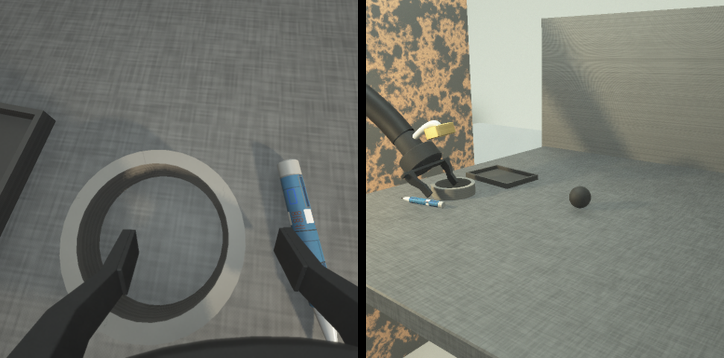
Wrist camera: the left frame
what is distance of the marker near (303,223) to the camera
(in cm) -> 10.4 cm
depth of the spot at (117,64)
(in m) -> 0.165 m
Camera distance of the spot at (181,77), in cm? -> 15.6 cm
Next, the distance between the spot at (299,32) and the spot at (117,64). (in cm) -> 15.7 cm
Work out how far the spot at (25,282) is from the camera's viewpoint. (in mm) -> 122 mm
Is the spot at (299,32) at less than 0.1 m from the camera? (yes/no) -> no
